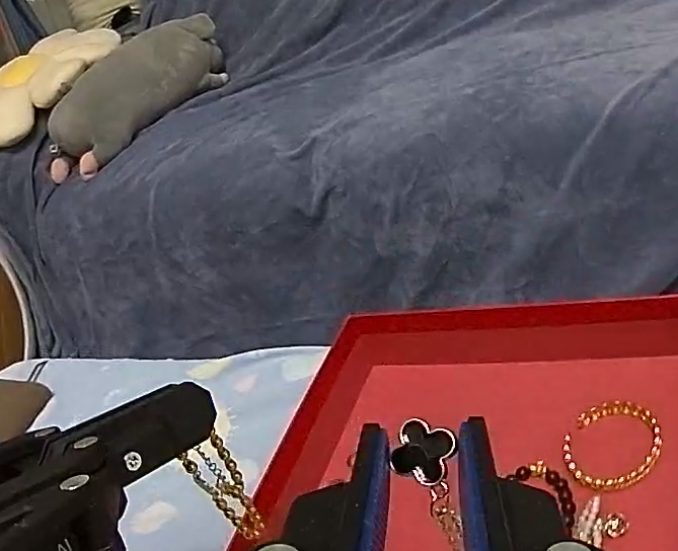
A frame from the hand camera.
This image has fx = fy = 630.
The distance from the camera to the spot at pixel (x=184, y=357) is 118.4cm.
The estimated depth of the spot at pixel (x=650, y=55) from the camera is 73.0cm.
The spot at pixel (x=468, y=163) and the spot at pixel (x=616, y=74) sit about 23.3cm from each other.
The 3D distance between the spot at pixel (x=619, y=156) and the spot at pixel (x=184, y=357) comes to 85.8cm.
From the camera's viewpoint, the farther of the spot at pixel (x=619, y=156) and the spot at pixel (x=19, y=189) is the spot at pixel (x=19, y=189).
